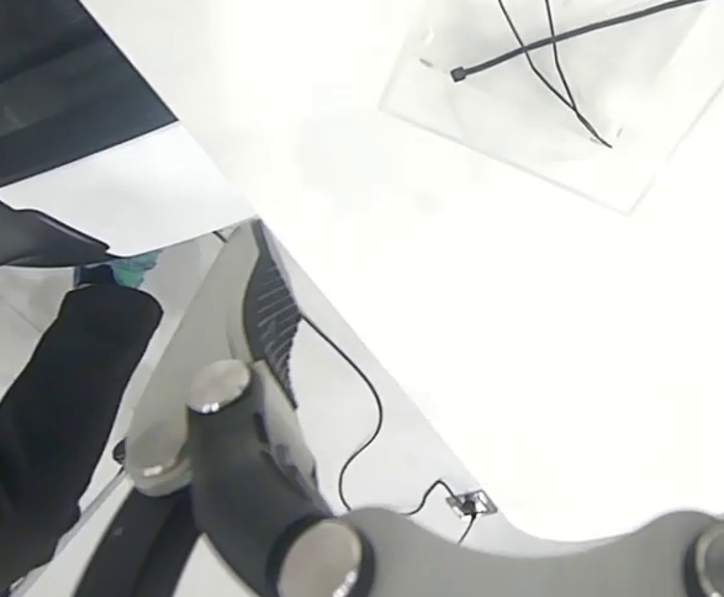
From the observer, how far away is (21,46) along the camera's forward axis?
0.585 metres

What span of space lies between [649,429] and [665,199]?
0.166 metres

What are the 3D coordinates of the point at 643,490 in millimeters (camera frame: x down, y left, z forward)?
(128, -184, 356)

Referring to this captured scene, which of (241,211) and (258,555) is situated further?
(241,211)

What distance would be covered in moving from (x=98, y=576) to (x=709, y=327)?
0.258 meters

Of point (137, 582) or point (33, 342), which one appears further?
point (33, 342)

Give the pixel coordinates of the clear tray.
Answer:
(688, 90)

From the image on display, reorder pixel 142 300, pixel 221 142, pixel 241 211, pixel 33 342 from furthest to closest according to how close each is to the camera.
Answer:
pixel 33 342, pixel 142 300, pixel 241 211, pixel 221 142

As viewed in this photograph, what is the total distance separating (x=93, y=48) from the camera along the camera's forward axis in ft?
1.911

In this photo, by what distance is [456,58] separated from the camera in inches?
7.49

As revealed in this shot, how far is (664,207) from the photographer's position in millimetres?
210

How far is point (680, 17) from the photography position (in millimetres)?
156

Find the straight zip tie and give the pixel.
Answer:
(637,12)

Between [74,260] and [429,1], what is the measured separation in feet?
2.376

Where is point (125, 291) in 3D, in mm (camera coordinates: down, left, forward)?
(-29, 363, 1090)

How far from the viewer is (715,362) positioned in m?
0.265

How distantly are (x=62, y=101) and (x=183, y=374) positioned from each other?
60.6cm

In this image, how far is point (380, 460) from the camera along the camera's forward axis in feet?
5.418

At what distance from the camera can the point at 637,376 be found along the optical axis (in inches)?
11.22
